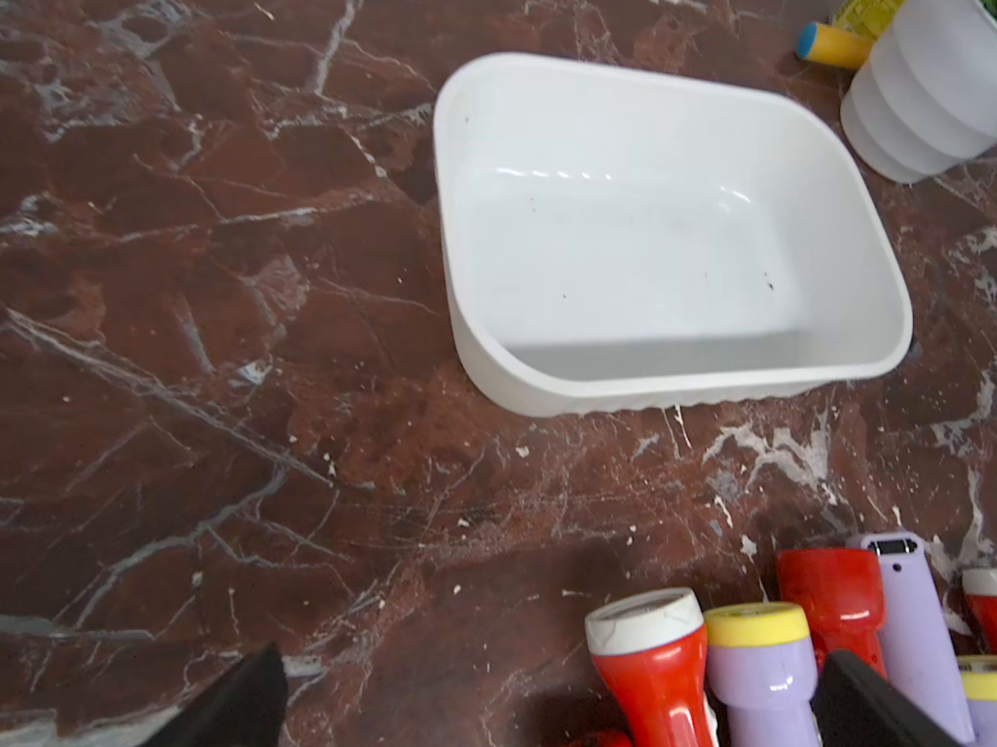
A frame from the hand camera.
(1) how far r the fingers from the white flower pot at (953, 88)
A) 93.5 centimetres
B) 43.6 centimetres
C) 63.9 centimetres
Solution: B)
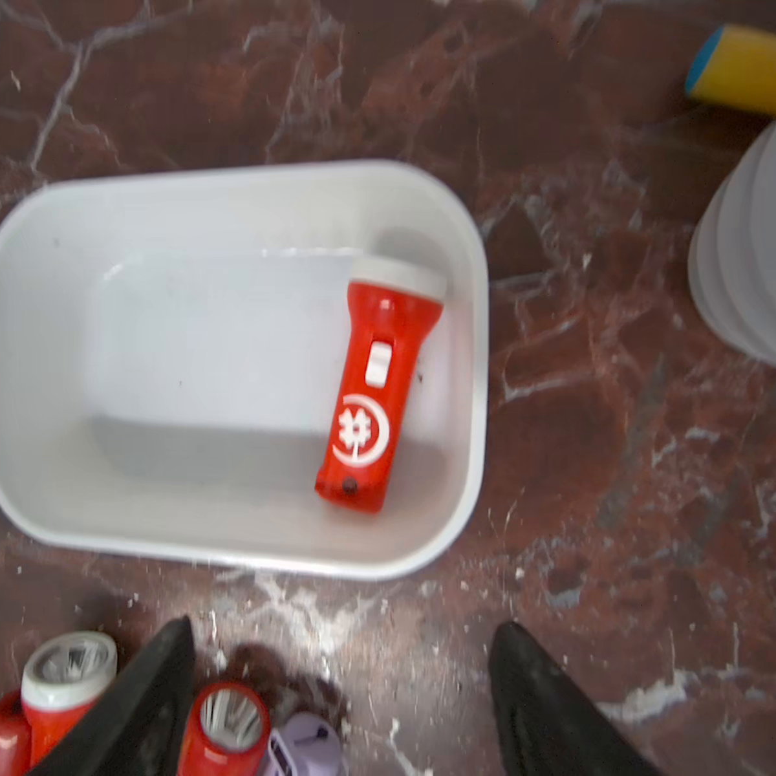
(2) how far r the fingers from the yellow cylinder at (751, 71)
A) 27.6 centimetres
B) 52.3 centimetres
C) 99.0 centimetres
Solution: A)
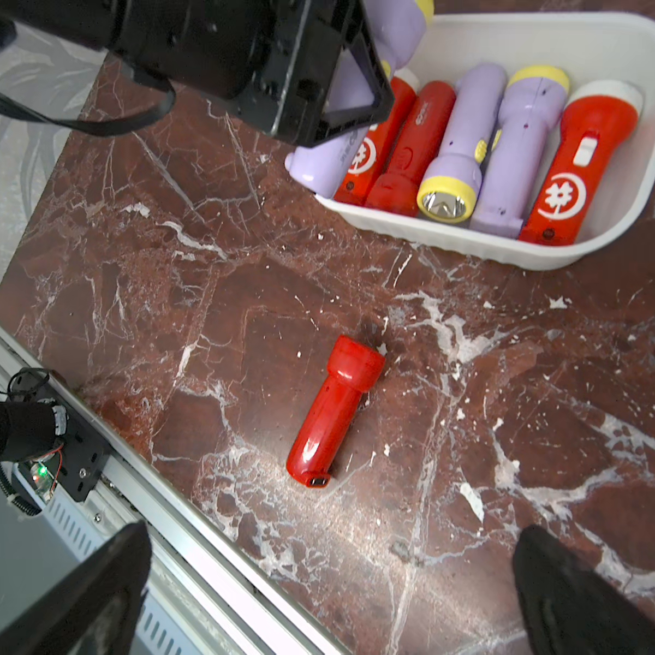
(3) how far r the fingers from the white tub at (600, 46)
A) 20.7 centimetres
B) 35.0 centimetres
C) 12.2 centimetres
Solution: B)
